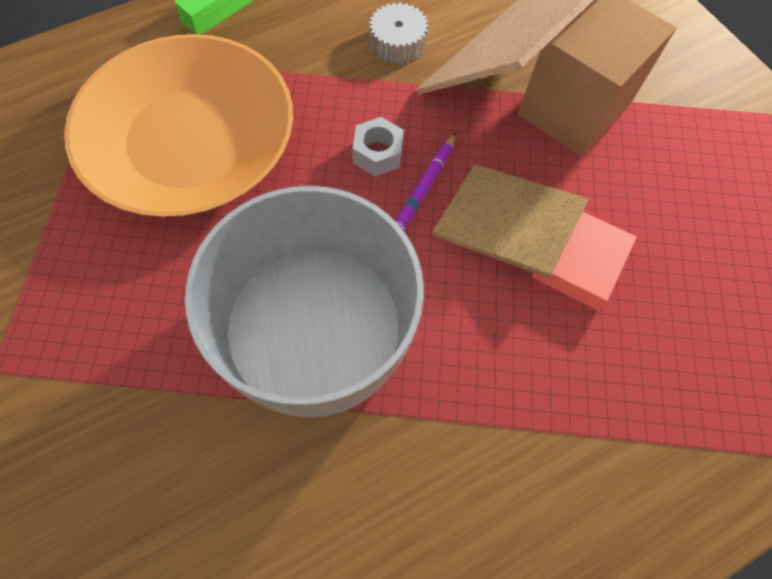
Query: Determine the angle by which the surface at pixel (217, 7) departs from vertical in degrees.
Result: 1 deg.
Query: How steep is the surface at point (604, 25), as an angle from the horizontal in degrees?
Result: 0 deg.
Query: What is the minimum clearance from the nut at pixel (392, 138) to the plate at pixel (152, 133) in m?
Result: 0.042 meters.
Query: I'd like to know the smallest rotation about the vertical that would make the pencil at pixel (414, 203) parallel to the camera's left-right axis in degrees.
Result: 62 deg.
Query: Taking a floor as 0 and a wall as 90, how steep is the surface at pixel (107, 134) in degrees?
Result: 31 deg.
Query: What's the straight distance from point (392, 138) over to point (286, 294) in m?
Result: 0.130 meters.
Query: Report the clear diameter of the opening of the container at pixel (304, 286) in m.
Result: 0.114 meters.
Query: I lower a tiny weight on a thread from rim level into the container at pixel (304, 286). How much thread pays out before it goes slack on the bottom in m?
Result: 0.060 meters.
